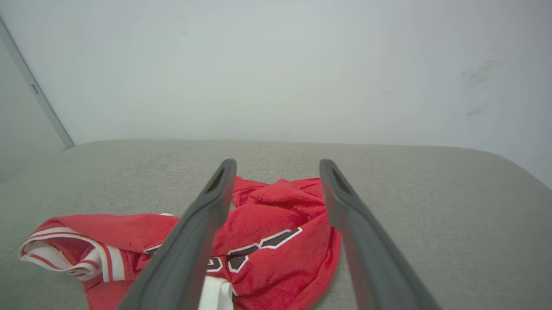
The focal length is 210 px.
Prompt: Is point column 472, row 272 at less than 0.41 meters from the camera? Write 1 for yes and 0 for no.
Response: 1

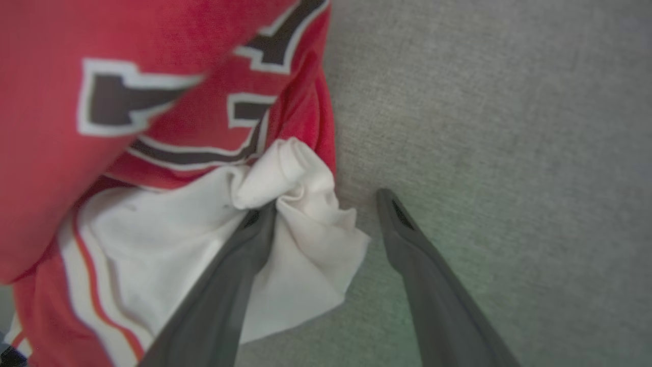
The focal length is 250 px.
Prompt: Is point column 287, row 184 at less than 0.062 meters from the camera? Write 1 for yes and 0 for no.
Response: 0

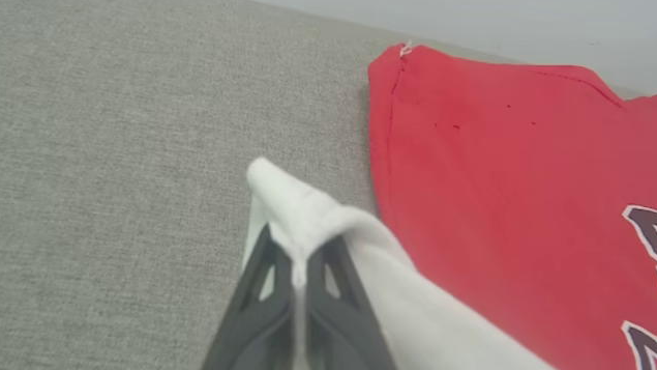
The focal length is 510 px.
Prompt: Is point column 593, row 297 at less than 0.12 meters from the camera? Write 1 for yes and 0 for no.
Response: 0

